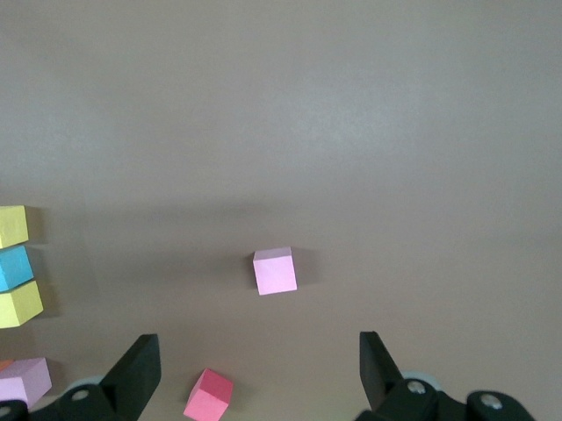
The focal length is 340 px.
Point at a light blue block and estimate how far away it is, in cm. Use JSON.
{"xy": [16, 272], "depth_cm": 57.3}
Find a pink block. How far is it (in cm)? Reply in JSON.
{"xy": [274, 267], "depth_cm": 54.8}
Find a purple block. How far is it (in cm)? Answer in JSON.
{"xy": [26, 379], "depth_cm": 59.3}
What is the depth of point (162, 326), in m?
0.627
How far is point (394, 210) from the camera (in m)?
0.592
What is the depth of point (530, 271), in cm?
60.7
